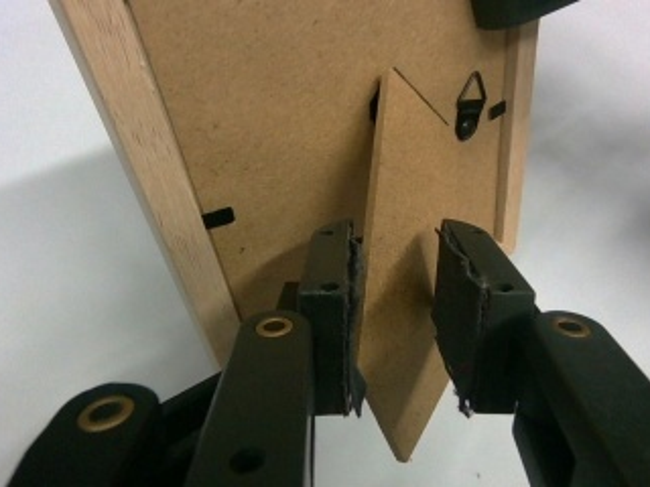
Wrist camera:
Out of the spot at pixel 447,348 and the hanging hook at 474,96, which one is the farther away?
hanging hook at 474,96
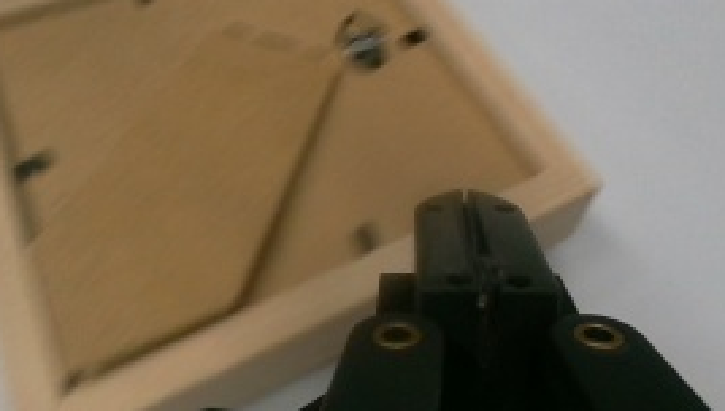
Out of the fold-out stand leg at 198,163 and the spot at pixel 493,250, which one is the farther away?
fold-out stand leg at 198,163
